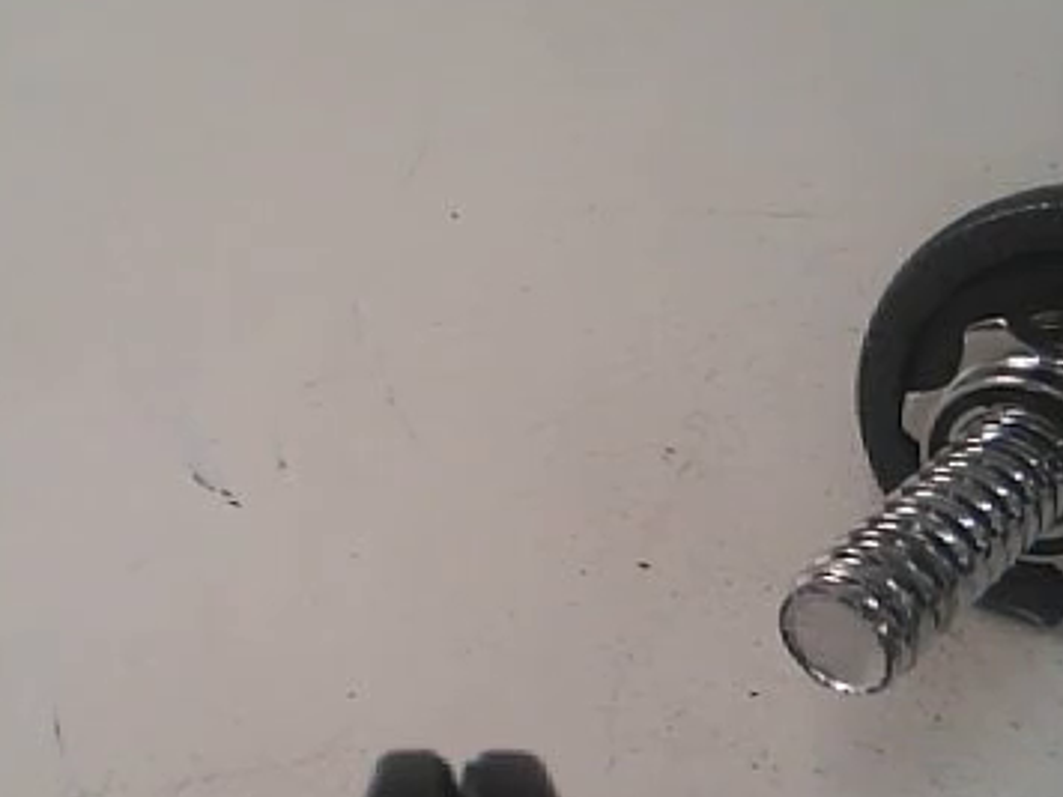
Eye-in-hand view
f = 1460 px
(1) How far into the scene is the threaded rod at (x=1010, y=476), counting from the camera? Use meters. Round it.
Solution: Depth: 0.24 m.
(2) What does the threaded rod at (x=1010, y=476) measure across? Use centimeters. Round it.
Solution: 2 cm wide.
